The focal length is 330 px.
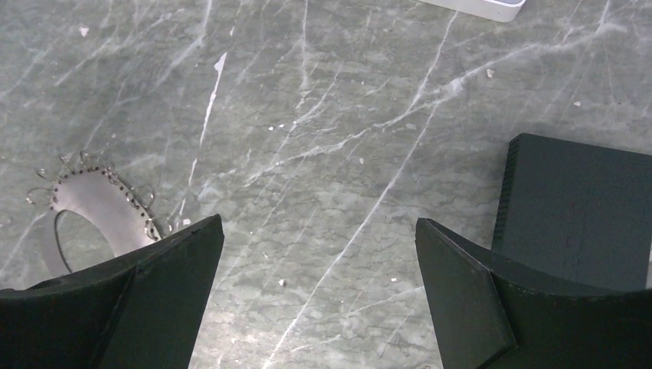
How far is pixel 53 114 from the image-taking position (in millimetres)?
365

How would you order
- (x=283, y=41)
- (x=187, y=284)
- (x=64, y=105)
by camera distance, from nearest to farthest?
(x=187, y=284)
(x=283, y=41)
(x=64, y=105)

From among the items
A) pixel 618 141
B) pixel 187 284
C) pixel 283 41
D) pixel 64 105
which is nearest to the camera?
pixel 187 284

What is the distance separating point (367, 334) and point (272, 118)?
215 millimetres

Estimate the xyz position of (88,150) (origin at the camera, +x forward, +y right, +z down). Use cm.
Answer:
(35.2, -26.0, -3.5)

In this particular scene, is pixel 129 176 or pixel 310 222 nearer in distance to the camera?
pixel 310 222

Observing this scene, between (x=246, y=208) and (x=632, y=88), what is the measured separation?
353 mm

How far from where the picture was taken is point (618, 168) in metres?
0.249

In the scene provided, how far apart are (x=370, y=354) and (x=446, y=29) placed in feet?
0.982

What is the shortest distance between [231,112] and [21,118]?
25.2 centimetres

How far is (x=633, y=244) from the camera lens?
0.239m

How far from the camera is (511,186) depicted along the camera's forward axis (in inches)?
10.30

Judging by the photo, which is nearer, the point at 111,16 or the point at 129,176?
the point at 129,176

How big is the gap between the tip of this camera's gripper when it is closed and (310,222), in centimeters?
15.6

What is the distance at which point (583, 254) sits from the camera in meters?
0.243

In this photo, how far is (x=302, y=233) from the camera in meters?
0.303

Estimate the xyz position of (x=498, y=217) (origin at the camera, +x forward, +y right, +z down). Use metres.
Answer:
(0.276, 0.138, 0.028)

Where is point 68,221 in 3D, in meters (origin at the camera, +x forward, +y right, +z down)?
(0.342, -0.273, 0.040)

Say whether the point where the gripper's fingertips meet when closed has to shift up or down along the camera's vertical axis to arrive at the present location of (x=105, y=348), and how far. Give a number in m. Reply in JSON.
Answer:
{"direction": "down", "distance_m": 0.017}

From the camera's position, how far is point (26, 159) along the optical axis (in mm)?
361

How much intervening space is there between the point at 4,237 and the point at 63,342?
41.5 centimetres

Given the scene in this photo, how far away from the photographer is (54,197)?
13.71 inches

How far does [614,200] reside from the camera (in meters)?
0.246

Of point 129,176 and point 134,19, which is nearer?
point 129,176

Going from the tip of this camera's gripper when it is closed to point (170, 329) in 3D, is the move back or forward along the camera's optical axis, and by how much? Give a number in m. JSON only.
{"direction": "back", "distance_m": 0.049}

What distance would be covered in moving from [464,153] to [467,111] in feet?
0.125

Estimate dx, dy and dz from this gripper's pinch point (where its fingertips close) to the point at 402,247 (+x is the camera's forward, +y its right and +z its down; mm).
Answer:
(139, 67, 37)
